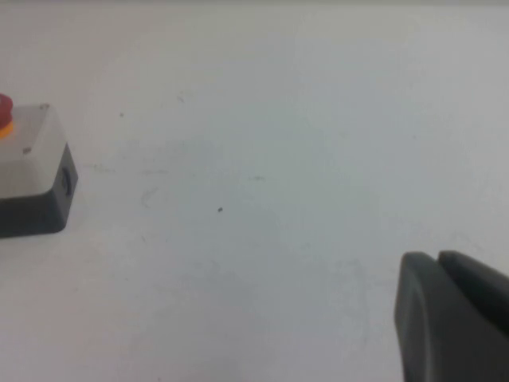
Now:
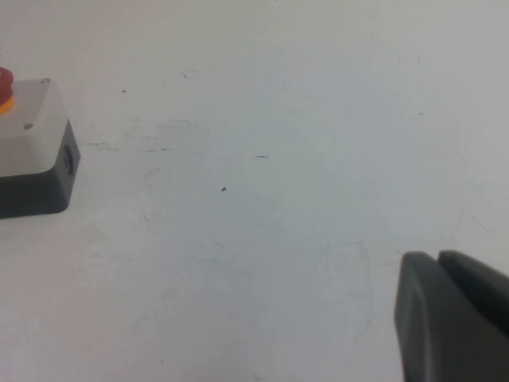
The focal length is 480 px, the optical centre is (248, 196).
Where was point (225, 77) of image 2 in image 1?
[221, 99]
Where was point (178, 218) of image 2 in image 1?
[174, 238]
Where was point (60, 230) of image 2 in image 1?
[58, 251]
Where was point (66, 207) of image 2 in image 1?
[64, 227]
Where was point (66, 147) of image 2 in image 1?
[64, 169]
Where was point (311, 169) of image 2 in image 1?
[305, 188]
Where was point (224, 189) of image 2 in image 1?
[221, 209]
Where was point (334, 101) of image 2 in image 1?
[328, 122]
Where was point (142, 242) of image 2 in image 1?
[138, 262]
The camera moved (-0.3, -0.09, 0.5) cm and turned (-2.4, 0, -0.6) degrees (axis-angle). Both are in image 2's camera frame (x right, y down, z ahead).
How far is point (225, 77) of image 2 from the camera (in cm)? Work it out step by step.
In image 1: (221, 99)
Lens distortion: small
Without the rotation = (221, 99) rotated by (2.4, 0, 0.6) degrees = (222, 78)
Parallax in x = 222 − 225 = -3 px, too small to triangulate
Depth ≈ 42.2 cm
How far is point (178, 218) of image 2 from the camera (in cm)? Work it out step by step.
In image 1: (174, 238)
Lens distortion: small
Without the rotation = (174, 238) rotated by (2.4, 0, 0.6) degrees = (174, 217)
Parallax in x = 174 − 178 = -4 px, too small to triangulate
Depth ≈ 29.8 cm
